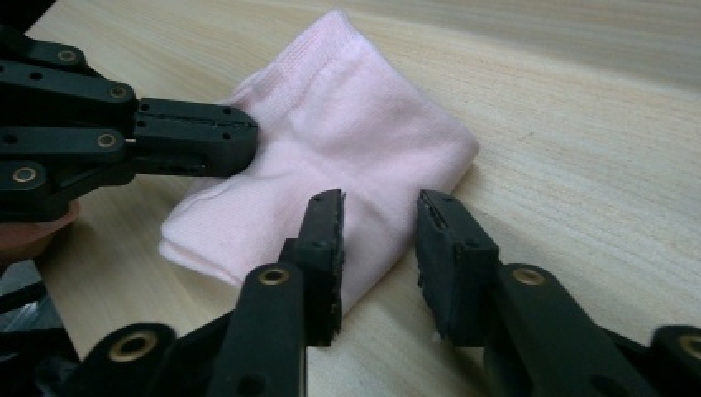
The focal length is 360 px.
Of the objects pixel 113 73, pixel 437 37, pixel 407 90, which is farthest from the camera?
pixel 113 73

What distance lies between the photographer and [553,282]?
2.50 inches

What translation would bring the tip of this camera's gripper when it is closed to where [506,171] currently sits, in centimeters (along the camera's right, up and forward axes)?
(4.1, 1.5, 0.1)

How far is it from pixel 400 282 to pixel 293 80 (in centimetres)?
6.7

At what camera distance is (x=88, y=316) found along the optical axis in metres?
0.15

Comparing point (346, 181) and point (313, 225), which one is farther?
point (346, 181)

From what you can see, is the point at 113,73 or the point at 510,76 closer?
the point at 510,76

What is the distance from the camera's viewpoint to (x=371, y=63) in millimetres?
92

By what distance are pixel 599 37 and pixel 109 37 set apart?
311 millimetres

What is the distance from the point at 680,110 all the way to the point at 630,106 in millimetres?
11

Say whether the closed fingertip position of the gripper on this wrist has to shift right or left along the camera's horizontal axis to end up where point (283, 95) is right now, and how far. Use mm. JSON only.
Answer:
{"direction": "left", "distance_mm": 31}

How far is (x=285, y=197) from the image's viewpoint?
0.331 ft

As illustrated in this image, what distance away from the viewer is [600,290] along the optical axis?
9.1 cm

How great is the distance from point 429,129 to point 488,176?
0.04m

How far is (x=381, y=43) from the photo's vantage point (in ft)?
0.52

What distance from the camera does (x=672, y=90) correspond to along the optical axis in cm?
10.4

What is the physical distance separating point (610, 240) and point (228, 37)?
0.676 feet

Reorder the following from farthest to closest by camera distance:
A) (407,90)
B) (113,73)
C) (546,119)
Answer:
(113,73), (546,119), (407,90)

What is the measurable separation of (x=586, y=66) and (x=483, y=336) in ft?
0.32

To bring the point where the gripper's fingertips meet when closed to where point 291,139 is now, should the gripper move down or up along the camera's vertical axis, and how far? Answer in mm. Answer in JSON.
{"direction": "up", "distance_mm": 25}

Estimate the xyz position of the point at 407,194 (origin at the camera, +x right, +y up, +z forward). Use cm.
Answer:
(1.5, 0.1, 9.4)

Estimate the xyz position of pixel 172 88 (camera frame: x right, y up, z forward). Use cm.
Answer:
(-10.2, 6.3, 20.6)

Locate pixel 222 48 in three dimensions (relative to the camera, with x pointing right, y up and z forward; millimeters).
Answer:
(-73, 85, 204)

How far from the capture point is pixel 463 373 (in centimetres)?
9.5

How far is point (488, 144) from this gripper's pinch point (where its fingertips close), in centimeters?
4.5

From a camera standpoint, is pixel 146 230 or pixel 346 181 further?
pixel 146 230

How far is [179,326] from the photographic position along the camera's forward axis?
135mm
